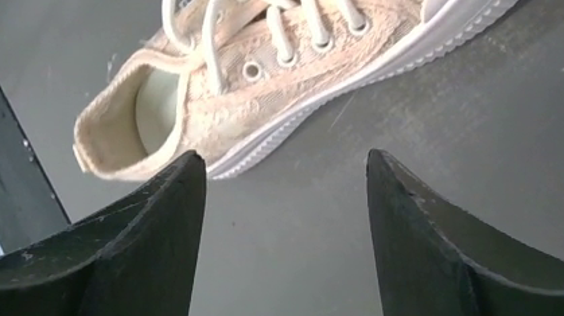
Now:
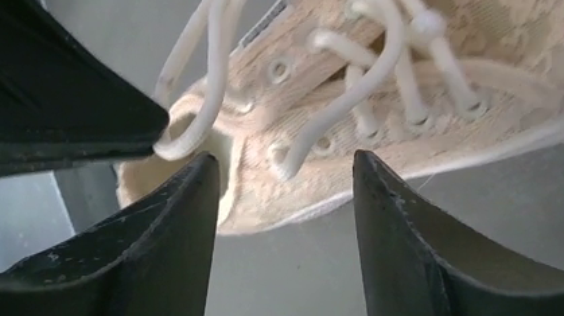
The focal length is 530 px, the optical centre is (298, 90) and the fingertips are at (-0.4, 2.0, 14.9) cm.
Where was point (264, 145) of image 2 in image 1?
[205, 78]
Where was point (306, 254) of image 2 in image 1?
[241, 210]
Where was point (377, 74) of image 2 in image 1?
[290, 7]
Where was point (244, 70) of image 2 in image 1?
[186, 21]
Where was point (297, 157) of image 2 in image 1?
[233, 86]
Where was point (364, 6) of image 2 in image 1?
out of view
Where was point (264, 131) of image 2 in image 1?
[205, 65]
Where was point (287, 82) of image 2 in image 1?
[222, 23]
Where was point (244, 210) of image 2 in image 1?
[190, 141]
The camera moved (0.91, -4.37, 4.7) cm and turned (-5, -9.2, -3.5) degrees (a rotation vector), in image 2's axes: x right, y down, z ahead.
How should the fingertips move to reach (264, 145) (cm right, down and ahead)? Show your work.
In image 1: (205, 78)
Lens distortion: small
Without the rotation = (205, 78) rotated by (5, 9.2, 3.5) degrees = (293, 29)
Parallax in y = 29 - 145 = -116 px
Pixels from centre = 29 - 90 = -61 px
Depth = (focal length * move down - pixels from centre * move ahead) / parallax = (530 * (-4.37) - (-61) * 4.7) / (-116) = (-2316.1 - (-286.7)) / (-116) = -2029.4 / (-116) = 17.5 cm
Right of the camera = (x - centre x) * depth / focal length = (264 - 298) * 17.5 / 530 = -1.1 cm
Down from the camera = (y - centre y) * depth / focal length = (145 - 90) * 17.5 / 530 = 1.8 cm
Offset = (right, down, depth) - fingertips = (-1.1, 1.8, 17.5) - (-0.4, 2.0, 14.9) = (-0.7, -0.2, 2.6) cm
If I closed now, would that point be between the fingertips? no
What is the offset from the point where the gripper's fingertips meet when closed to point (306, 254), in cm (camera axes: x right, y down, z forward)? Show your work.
In image 1: (241, 210)
Lens distortion: small
Without the rotation = (241, 210) rotated by (5, 9.2, 3.5) degrees = (321, 161)
Parallax in y = 161 - 254 = -93 px
Pixels from centre = 161 - 90 = 71 px
Depth = (focal length * move down - pixels from centre * move ahead) / parallax = (530 * (-4.37) - 71 * 4.7) / (-93) = (-2316.1 - 333.7) / (-93) = -2649.8 / (-93) = 28.5 cm
Right of the camera = (x - centre x) * depth / focal length = (306 - 298) * 28.5 / 530 = 0.4 cm
Down from the camera = (y - centre y) * depth / focal length = (254 - 90) * 28.5 / 530 = 8.8 cm
Offset = (right, down, depth) - fingertips = (0.4, 8.8, 28.5) - (-0.4, 2.0, 14.9) = (0.8, 6.8, 13.6) cm
If I closed now, would that point be between the fingertips? no
